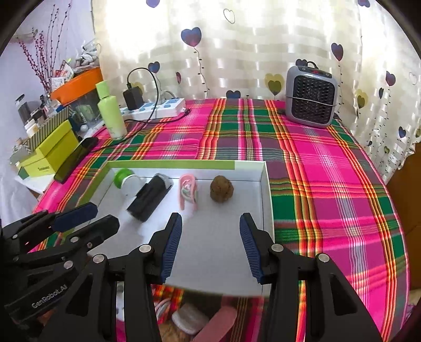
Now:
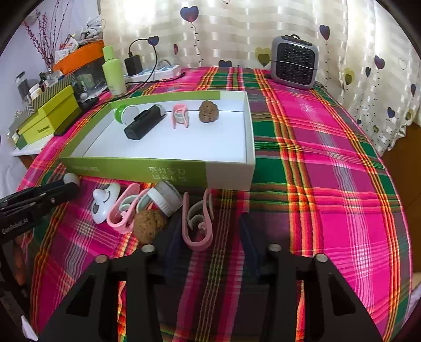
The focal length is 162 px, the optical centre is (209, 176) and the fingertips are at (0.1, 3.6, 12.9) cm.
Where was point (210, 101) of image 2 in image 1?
[223, 177]
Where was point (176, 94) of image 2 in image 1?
[182, 160]
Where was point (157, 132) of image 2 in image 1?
[163, 210]
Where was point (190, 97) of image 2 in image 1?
[199, 166]
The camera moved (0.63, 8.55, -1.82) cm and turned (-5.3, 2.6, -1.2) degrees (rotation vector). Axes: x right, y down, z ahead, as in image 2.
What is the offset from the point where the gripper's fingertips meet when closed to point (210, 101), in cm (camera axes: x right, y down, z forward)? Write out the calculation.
Same point in image 1: (223, 177)
Lens distortion: too large to triangulate
Depth ~ 20.0 cm
Right of the camera ~ 0.2 cm
Down from the camera ~ -10.0 cm
From the fingertips = (right, down, depth) - fingertips = (0.2, -10.0, 20.0) - (0.1, 3.6, 12.9) = (0.1, -13.6, 7.1) cm
Between the fingers? no
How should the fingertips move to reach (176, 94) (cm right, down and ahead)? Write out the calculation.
Same point in image 1: (182, 160)
Lens distortion: too large to triangulate
Depth ~ 21.9 cm
Right of the camera ~ -4.9 cm
Down from the camera ~ -12.3 cm
From the fingertips = (right, down, depth) - fingertips = (-4.9, -12.3, 21.9) - (0.1, 3.6, 12.9) = (-5.0, -15.9, 9.0) cm
Between the fingers? no
